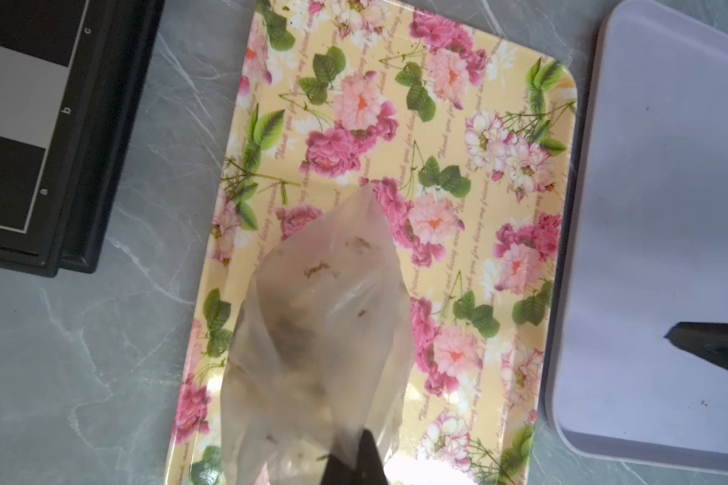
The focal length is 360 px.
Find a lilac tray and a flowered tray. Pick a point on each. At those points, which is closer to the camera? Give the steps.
Lilac tray: pixel (698, 165), depth ≈ 28.2 cm
Flowered tray: pixel (383, 95), depth ≈ 22.7 cm
Compare the depths: 22.7 < 28.2
Closer: flowered tray
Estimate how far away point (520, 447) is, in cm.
23.1
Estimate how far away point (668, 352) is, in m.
0.271
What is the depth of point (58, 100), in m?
0.161
